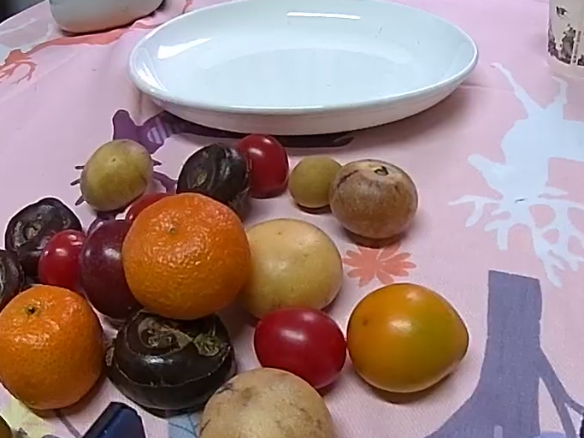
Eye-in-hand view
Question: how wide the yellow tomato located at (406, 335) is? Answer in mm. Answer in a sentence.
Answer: That'd be about 39 mm.

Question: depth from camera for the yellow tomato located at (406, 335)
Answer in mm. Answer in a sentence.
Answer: It's about 170 mm away.

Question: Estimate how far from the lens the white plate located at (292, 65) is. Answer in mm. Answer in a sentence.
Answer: It's roughly 389 mm from the lens.

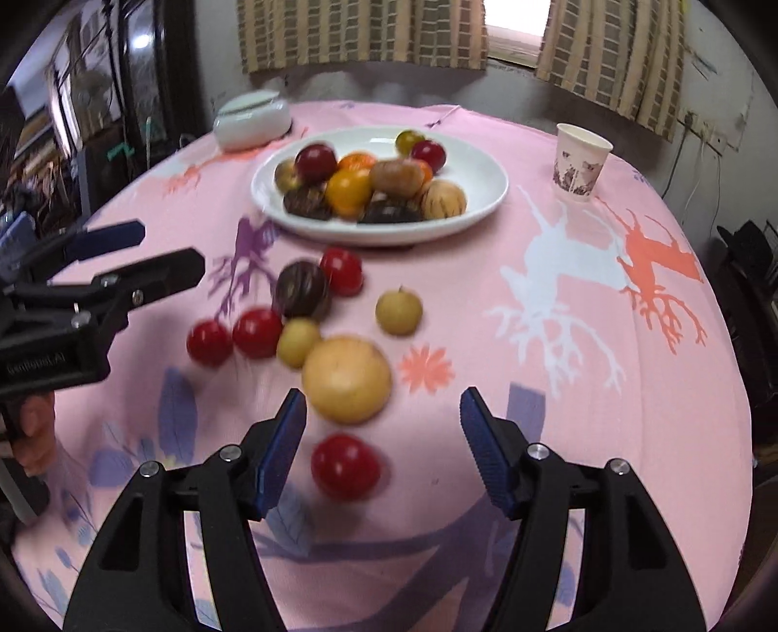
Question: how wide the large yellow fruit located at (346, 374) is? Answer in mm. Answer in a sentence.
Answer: That'd be about 44 mm.

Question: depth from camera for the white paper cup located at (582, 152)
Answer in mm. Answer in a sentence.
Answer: It's about 237 mm away.

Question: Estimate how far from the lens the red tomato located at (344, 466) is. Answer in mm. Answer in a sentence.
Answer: It's roughly 113 mm from the lens.

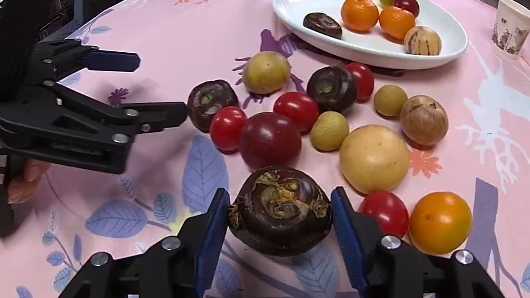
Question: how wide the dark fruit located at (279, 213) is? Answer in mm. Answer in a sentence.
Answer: That'd be about 45 mm.

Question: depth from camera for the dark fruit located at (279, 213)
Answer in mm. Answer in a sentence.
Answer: It's about 107 mm away.

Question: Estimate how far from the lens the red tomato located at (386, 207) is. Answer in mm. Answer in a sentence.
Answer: It's roughly 124 mm from the lens.

